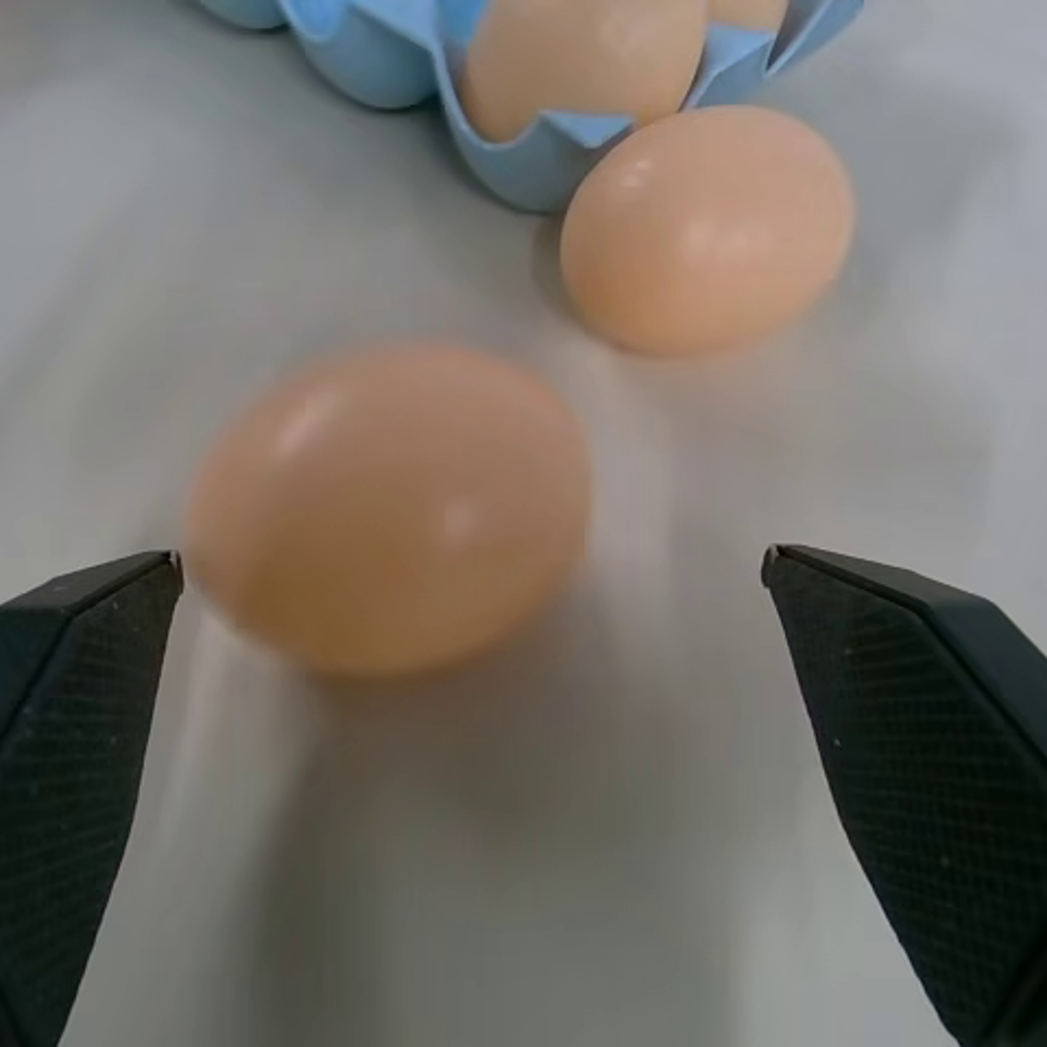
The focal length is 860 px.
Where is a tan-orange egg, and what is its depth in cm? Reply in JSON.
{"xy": [709, 230], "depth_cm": 13.0}
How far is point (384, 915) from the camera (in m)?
0.104
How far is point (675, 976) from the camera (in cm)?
10.1
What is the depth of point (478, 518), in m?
0.105
